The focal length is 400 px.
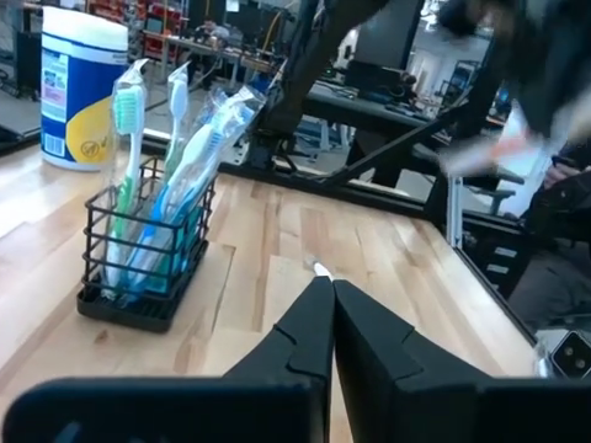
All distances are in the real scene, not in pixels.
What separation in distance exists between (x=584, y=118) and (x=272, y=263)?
1.350 feet

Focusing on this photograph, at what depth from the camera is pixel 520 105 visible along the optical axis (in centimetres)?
30.7

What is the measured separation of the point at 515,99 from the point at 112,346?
40.9 centimetres

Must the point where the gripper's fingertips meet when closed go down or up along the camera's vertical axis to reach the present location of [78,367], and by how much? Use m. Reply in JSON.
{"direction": "down", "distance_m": 0.105}

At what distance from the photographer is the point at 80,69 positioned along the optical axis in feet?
2.046

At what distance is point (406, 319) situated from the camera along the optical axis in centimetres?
53.6

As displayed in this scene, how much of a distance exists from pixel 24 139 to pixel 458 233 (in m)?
0.872

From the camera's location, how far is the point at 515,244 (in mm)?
999

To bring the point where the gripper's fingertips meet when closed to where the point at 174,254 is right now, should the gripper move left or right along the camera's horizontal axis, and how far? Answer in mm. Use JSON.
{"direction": "left", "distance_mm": 126}

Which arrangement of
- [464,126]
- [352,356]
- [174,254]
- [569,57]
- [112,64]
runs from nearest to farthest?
[352,356]
[569,57]
[174,254]
[112,64]
[464,126]

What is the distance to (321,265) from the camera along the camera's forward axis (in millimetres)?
619

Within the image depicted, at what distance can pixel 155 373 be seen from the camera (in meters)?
0.353

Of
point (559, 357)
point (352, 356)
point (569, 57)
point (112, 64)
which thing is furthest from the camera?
point (112, 64)

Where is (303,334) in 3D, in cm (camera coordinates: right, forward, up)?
(0.1, 7.3, -2.1)

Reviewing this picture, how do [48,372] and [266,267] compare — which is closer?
[48,372]

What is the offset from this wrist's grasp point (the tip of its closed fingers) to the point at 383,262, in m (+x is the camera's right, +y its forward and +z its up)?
(0.139, 0.569, -0.050)

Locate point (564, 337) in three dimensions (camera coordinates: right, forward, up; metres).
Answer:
(0.340, 0.498, -0.147)

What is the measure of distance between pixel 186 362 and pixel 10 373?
5.47 inches

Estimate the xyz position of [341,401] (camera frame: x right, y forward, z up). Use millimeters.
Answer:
(48, 416, -190)

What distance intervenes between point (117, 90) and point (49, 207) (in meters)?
0.363

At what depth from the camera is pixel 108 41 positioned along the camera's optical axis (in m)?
0.628

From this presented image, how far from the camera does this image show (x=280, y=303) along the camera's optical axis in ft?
1.637

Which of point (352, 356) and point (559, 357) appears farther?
point (559, 357)

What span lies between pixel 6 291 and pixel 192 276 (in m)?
0.193

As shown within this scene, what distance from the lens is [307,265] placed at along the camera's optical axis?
60.8 cm

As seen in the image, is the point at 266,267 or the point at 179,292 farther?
the point at 266,267

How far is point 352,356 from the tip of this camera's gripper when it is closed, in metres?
0.030
